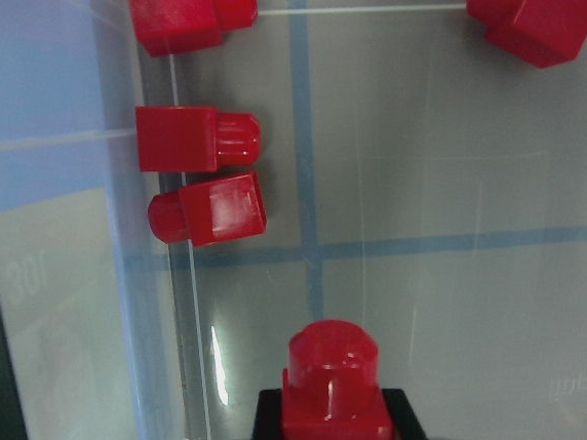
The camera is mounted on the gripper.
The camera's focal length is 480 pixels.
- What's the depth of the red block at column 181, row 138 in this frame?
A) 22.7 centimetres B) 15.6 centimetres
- A
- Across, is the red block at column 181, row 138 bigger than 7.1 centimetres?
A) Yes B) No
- B
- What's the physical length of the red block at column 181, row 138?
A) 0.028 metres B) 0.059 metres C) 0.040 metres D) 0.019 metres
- B
